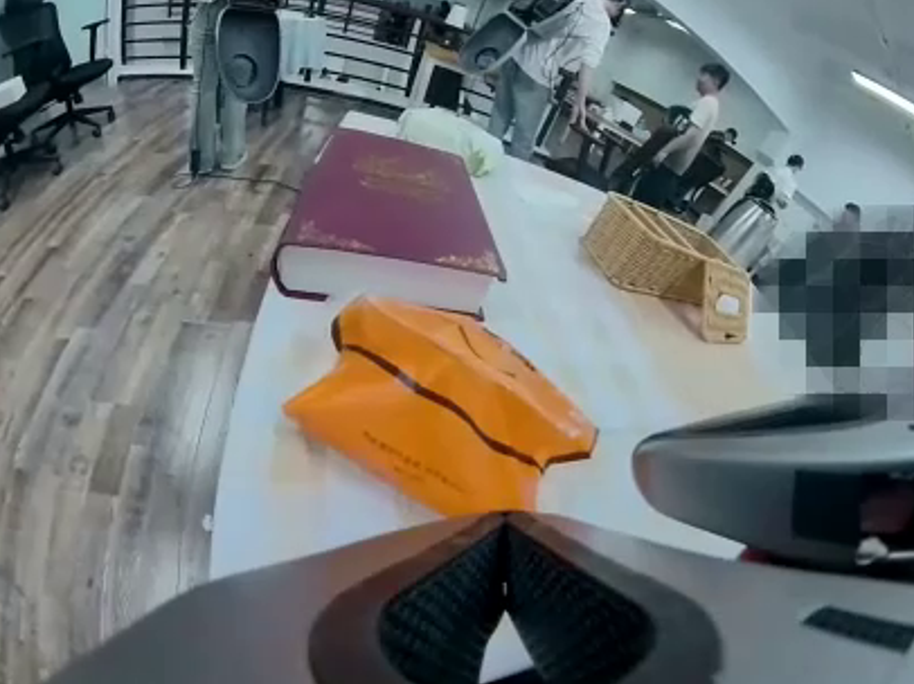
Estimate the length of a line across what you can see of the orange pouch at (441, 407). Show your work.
Real span ≈ 11.6 cm
Opposite edges: (336, 345), (543, 468)
Span in pixels = √((543 - 336)² + (468 - 345)²) = 241 px
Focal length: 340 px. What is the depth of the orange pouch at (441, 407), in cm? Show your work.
Distance from the camera = focal length × real span / span in pixels = 340 × 11.6 / 241 = 16.4 cm
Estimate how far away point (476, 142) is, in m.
0.50
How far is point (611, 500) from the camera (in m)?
0.23
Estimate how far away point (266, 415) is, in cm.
17.5
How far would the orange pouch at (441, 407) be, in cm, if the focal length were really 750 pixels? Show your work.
Distance from the camera = focal length × real span / span in pixels = 750 × 11.6 / 241 = 36.1 cm
